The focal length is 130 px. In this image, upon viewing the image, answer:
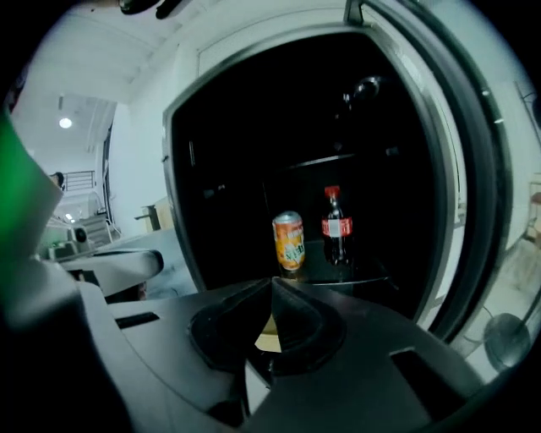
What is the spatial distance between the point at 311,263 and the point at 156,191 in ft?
3.784

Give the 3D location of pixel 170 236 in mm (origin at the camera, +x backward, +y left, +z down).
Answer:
(-592, 552, 114)

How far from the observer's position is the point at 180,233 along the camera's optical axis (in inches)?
7.34

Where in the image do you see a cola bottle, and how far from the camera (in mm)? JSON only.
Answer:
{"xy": [336, 226], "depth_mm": 225}

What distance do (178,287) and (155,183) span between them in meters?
0.803

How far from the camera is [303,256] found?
0.894ft

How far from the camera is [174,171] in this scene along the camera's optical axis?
0.175 m

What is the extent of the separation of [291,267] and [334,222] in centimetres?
13.4

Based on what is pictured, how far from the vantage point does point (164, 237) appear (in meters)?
0.591

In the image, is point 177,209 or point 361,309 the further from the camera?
point 177,209

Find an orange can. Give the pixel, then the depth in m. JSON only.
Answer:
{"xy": [287, 240], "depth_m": 0.255}

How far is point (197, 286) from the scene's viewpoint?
0.198 metres

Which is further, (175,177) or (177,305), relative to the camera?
(175,177)

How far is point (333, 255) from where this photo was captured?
0.250 meters

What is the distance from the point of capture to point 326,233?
0.244 metres

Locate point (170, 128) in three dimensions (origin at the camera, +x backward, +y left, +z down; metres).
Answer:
(-0.163, 0.176, -0.152)

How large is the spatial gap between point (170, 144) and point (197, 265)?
0.214 meters

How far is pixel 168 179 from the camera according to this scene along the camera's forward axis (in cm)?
17.7
